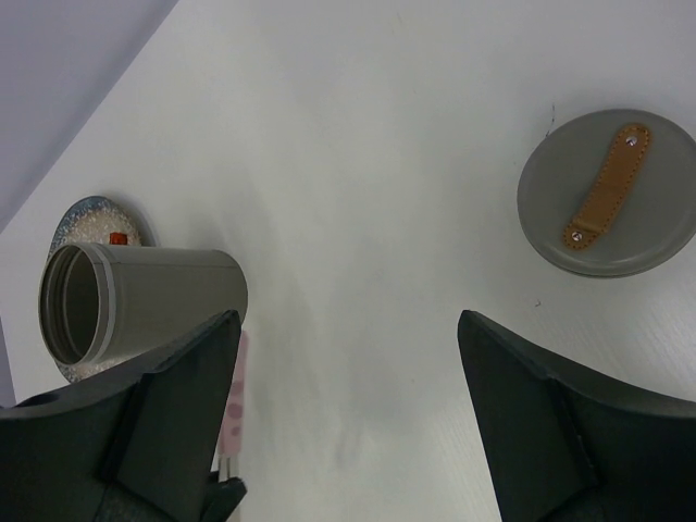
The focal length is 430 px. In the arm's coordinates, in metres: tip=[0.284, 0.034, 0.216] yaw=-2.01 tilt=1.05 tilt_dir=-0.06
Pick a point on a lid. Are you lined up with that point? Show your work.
Lid: at (654, 225)
Going straight down, the gripper lands at: (497, 306)
Gap right in the image ≈ 0.099 m
Gap up in the image ≈ 0.050 m
Image right, in the arm's axes = (cos(yaw), sin(yaw)) = (cos(-2.01), sin(-2.01)) = (-0.425, -0.905)
Image up, in the arm's axes = (-sin(yaw), cos(yaw)) = (0.905, -0.425)
Move = gap right · image right + gap up · image up = 0.099 · (-0.425, -0.905) + 0.050 · (0.905, -0.425) = (0.003, -0.111) m
New position = tip + move = (0.284, 0.034) + (0.003, -0.111) = (0.287, -0.077) m
Distance to move = √(0.003² + (-0.111)²) = 0.111 m
Lined up (within 0.02 m)? 0.111 ≥ 0.02, so no
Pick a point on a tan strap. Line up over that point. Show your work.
Tan strap: at (600, 209)
Going straight down, the gripper lands at: (497, 306)
Gap right in the image ≈ 0.072 m
Gap up in the image ≈ 0.060 m
Image right, in the arm's axes = (cos(yaw), sin(yaw)) = (cos(-2.01), sin(-2.01)) = (-0.425, -0.905)
Image up, in the arm's axes = (-sin(yaw), cos(yaw)) = (0.905, -0.425)
Move = gap right · image right + gap up · image up = 0.072 · (-0.425, -0.905) + 0.060 · (0.905, -0.425) = (0.024, -0.091) m
New position = tip + move = (0.284, 0.034) + (0.024, -0.091) = (0.308, -0.057) m
Distance to move = √(0.024² + (-0.091)²) = 0.094 m
Lined up before the move (within 0.02 m)? 0.094 ≥ 0.02, so no
